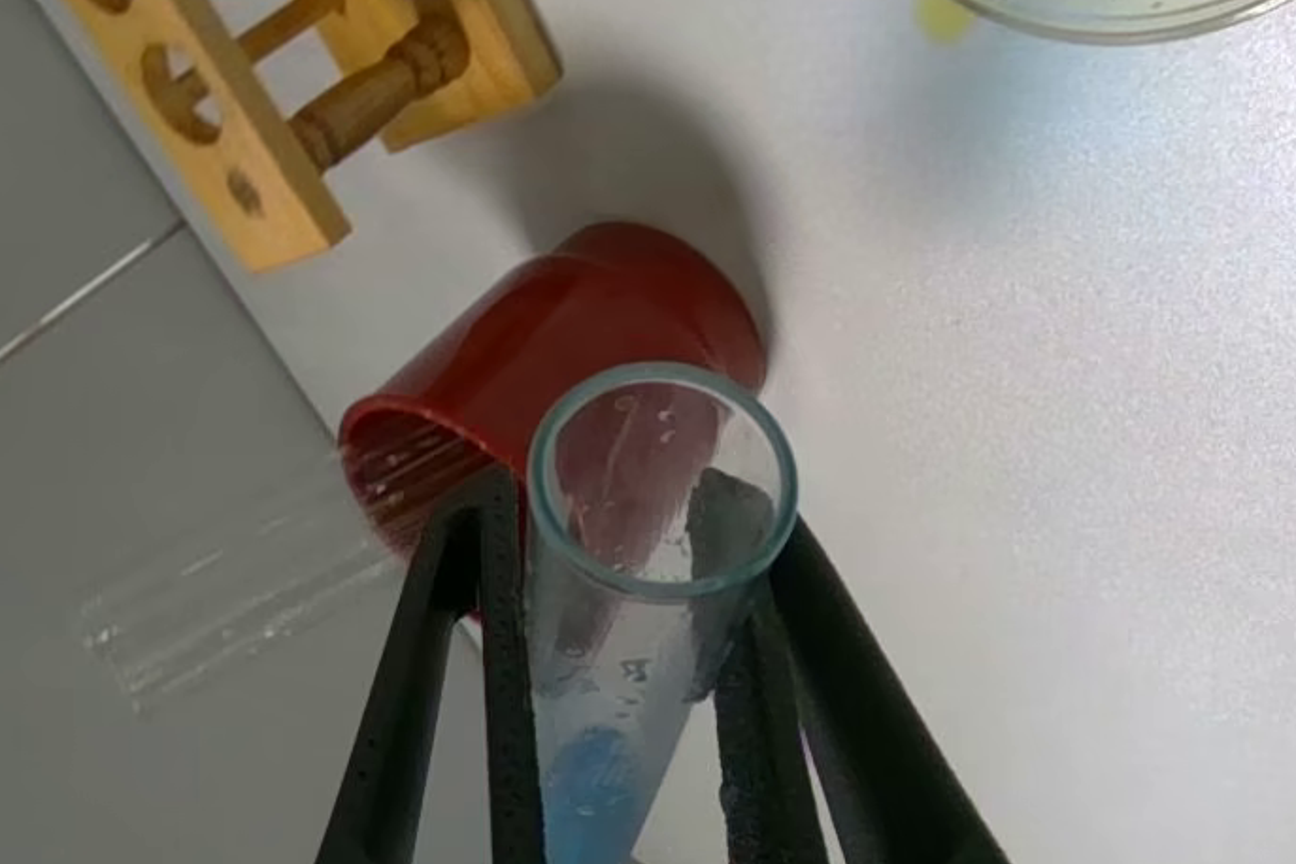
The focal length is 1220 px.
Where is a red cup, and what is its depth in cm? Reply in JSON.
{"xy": [621, 299], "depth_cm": 30.1}
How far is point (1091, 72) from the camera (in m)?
0.23
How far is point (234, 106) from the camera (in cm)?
24.6
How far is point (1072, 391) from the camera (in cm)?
27.6
